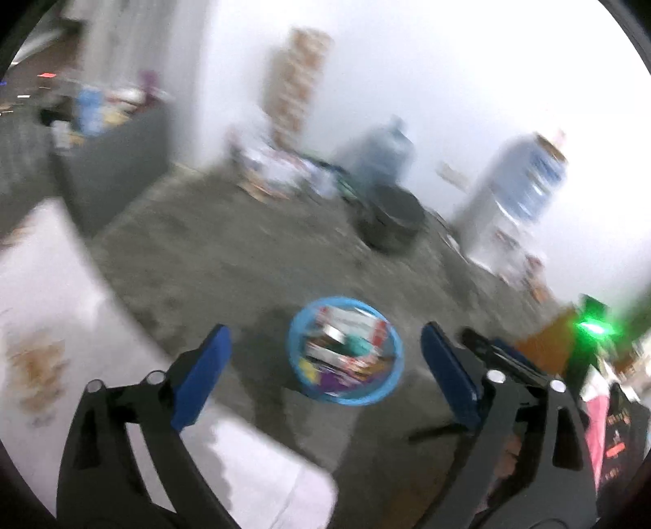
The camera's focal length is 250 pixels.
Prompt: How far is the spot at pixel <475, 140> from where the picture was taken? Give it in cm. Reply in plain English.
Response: The distance between the lens and the spot at pixel <475, 140> is 103.3 cm.

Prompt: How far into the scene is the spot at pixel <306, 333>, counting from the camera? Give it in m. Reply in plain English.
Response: From the viewpoint of this photo, the spot at pixel <306, 333> is 0.534 m away.

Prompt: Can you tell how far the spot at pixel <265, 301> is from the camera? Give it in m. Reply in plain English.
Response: Relative to the camera, the spot at pixel <265, 301> sits at a depth of 0.772 m.

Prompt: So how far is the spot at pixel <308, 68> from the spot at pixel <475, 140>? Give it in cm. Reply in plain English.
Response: Measured point to point, the spot at pixel <308, 68> and the spot at pixel <475, 140> are 93.3 cm apart.

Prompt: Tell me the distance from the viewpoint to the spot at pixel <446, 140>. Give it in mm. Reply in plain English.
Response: In camera coordinates, the spot at pixel <446, 140> has a depth of 1099 mm.

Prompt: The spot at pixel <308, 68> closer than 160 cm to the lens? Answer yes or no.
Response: Yes.

